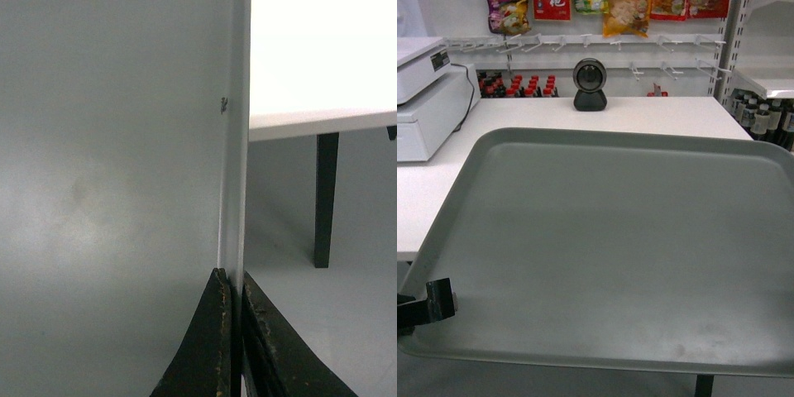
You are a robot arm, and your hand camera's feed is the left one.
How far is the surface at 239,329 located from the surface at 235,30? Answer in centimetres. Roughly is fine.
About 11 cm.
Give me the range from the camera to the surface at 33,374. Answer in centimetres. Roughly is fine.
Depth: 11 cm.
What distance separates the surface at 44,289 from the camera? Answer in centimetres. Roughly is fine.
Looks like 12 cm.
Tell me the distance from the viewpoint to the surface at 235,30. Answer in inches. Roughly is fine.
The camera is 5 in from the surface at 235,30.
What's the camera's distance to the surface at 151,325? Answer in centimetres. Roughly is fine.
The camera is 11 cm from the surface at 151,325.
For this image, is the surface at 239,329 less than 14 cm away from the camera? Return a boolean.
true
